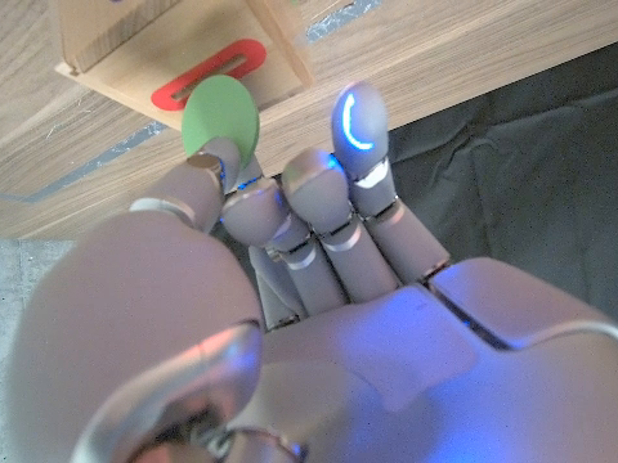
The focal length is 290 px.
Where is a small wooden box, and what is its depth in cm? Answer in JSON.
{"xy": [143, 46], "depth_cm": 11.7}
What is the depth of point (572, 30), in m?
0.325
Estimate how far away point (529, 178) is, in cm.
40.2
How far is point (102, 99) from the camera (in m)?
0.262
